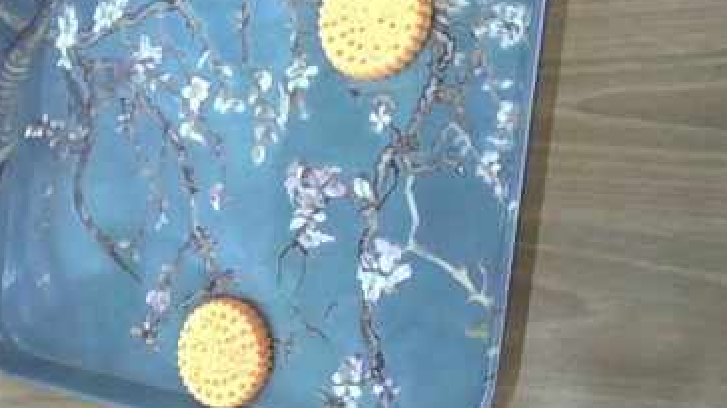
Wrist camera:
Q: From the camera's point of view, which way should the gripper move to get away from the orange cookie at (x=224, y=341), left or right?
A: right
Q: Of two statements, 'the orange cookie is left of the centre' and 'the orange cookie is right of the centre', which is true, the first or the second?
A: the first
